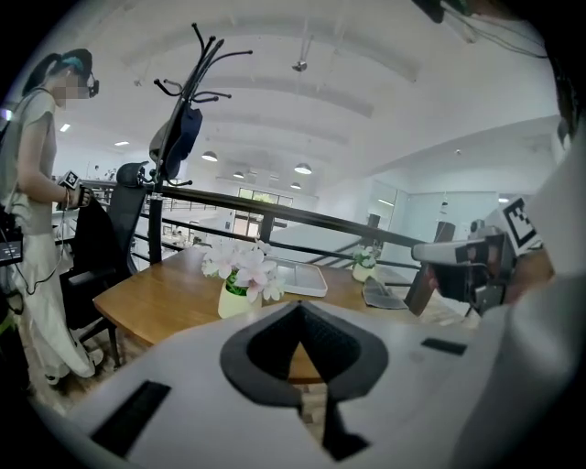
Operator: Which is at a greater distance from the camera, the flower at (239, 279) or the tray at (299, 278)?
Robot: The tray is more distant.
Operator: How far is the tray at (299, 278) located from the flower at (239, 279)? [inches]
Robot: About 14.3 in.
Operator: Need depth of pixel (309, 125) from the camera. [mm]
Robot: 3210 mm.
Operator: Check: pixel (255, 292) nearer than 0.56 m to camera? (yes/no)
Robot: yes
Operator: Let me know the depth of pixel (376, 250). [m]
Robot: The depth is 0.644 m.
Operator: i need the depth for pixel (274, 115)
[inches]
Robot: It's roughly 119.6 in from the lens.
